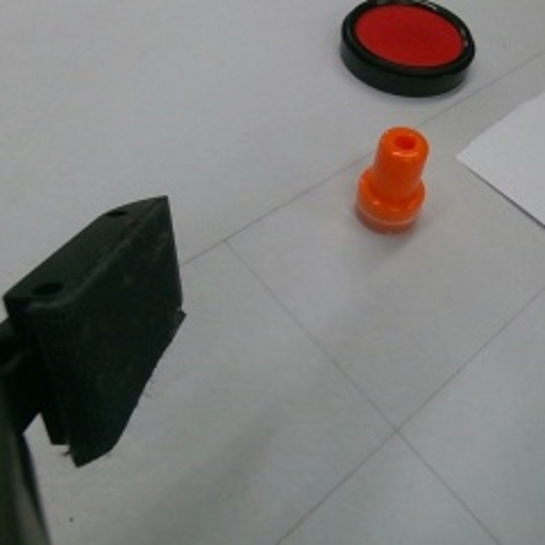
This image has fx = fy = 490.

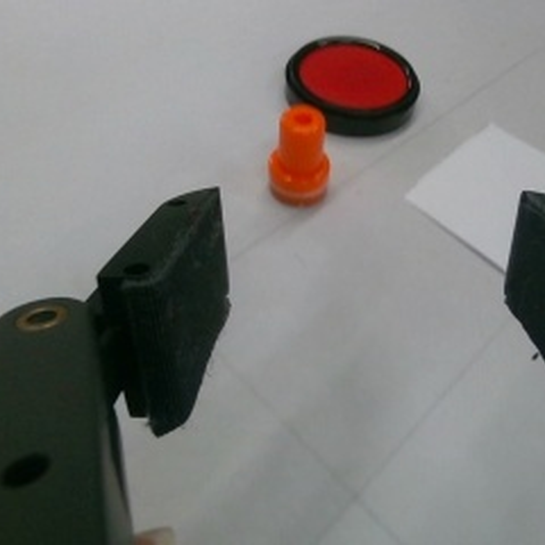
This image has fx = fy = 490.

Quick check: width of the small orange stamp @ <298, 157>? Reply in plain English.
The estimated width of the small orange stamp @ <298, 157> is 2.3 cm.
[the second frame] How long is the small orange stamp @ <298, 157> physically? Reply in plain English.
Tip to tip, the small orange stamp @ <298, 157> measures about 3.9 cm.
